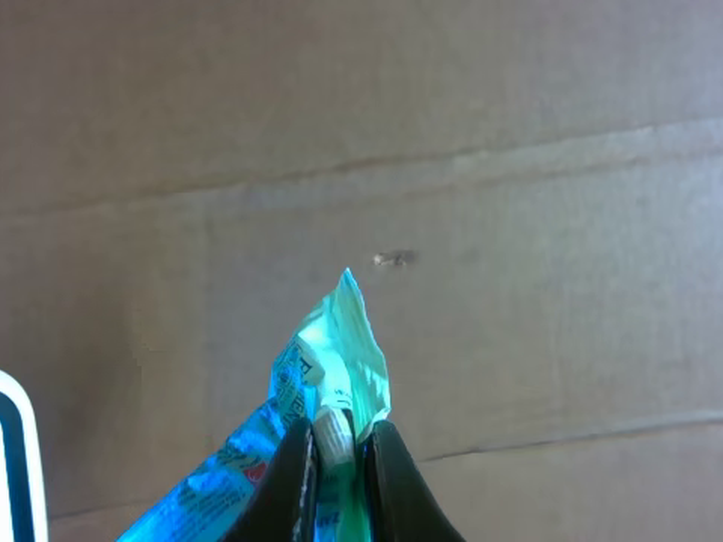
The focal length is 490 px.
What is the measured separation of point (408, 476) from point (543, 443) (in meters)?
0.194

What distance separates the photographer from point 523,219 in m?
0.232

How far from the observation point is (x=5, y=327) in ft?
0.734

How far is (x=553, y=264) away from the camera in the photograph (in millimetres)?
234

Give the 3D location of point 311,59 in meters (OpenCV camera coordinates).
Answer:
(-0.023, -0.098, 0.224)

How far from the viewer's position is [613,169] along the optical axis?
0.764ft

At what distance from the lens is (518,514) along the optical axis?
23.9 cm

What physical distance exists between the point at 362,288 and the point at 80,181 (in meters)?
0.141

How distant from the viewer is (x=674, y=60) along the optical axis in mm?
231

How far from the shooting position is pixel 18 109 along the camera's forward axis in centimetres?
21.9

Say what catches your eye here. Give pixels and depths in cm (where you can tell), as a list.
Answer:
- thin teal-and-blue glossy foil packet [344,356]
- dull brown cardboard panel [467,152]: 22.9 cm

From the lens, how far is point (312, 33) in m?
0.223

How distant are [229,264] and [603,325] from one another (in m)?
0.180

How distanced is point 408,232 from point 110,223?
0.459 feet

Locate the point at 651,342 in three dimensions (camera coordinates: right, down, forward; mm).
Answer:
(139, 34, 239)
